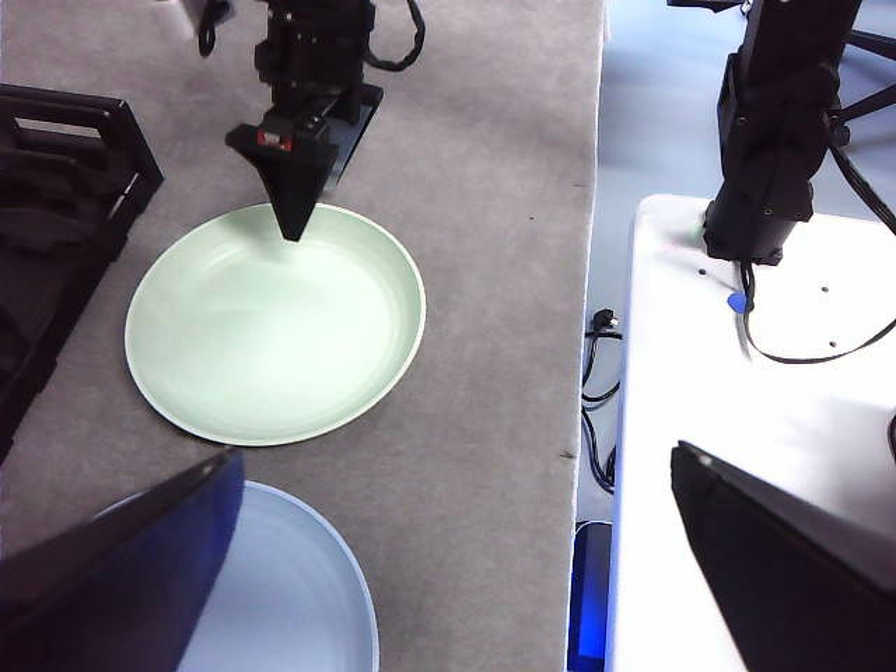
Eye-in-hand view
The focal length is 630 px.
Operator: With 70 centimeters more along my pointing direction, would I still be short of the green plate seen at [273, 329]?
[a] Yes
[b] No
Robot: [b]
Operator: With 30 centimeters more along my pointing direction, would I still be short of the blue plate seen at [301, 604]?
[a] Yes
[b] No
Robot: [b]
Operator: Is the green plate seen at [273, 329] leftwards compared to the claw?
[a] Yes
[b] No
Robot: [a]
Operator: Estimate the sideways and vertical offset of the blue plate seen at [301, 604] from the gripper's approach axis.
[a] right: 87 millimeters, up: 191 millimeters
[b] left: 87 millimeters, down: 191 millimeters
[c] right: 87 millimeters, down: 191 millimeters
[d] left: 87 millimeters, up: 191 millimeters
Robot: [b]
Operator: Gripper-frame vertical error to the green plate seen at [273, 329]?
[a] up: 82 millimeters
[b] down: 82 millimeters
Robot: [b]
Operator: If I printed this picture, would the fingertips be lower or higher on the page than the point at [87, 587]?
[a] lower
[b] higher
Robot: [b]
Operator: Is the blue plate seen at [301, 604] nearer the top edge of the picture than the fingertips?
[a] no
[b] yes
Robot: [a]
